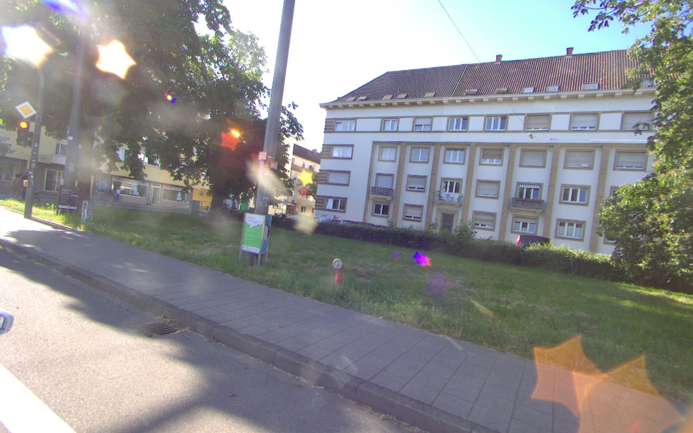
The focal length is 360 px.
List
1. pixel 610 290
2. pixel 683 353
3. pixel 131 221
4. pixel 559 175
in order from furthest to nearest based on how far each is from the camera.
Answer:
pixel 559 175 > pixel 131 221 > pixel 610 290 > pixel 683 353

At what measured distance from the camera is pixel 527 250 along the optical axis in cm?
1915

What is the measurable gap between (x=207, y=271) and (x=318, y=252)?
6.06 metres

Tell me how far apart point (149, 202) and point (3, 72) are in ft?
113

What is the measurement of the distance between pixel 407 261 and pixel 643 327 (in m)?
8.11

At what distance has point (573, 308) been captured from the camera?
7818mm

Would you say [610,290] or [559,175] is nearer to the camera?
[610,290]

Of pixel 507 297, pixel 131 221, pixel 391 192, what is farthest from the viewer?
pixel 391 192

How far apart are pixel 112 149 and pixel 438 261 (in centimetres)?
1456

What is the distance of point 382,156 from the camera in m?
41.8

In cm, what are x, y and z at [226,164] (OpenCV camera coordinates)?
(-768, -376, 2254)

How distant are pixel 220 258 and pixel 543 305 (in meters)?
7.47

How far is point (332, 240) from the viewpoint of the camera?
70.3 feet

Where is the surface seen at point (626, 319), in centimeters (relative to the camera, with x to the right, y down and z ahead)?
(554, 179, 708)

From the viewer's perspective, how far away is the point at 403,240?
22.2 meters

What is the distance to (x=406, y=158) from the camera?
131 feet

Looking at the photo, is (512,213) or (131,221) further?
(512,213)

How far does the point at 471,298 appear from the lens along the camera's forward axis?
7.62 meters

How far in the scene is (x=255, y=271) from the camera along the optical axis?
779 cm

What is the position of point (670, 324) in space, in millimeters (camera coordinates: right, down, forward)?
(6713, 1965, 7410)

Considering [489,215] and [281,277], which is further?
[489,215]

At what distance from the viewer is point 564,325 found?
19.6ft

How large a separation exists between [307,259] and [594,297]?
8.36m
